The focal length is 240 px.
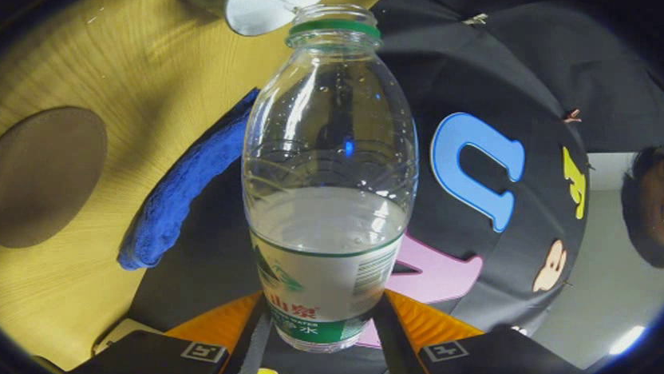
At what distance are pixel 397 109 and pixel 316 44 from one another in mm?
41

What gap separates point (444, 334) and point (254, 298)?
0.355 ft

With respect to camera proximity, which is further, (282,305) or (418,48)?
(418,48)

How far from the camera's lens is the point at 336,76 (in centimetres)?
7.5

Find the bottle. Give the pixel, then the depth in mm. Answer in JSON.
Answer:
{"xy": [330, 169], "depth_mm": 78}

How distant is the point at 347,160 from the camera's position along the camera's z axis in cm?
7.8

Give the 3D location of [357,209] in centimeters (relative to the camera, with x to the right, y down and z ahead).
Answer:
(0.9, 0.9, 8.2)

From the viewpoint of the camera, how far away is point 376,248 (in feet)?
0.28

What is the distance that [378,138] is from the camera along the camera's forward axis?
7.8cm

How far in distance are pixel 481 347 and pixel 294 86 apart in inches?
5.22

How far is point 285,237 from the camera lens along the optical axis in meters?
0.08

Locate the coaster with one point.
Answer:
(40,176)

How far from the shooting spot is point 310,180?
79mm

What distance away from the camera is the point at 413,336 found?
8.1cm

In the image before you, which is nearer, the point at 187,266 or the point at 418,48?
the point at 187,266

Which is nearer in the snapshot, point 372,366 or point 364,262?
point 364,262

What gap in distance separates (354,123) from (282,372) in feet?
1.90

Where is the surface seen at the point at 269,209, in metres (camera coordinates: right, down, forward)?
(-0.023, 0.009, 0.085)

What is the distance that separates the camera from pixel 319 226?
0.08 m
